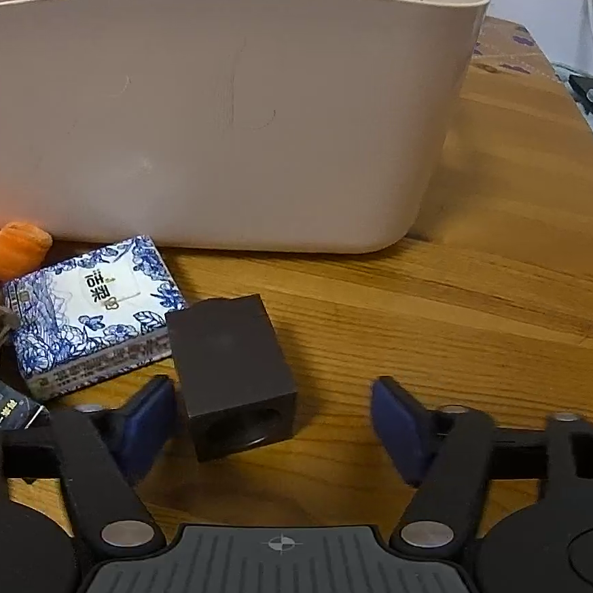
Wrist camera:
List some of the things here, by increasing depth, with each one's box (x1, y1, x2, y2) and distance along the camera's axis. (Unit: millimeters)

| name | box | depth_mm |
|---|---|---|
| dark brown box | [166, 295, 297, 461] | 142 |
| blue floral box | [4, 236, 186, 401] | 168 |

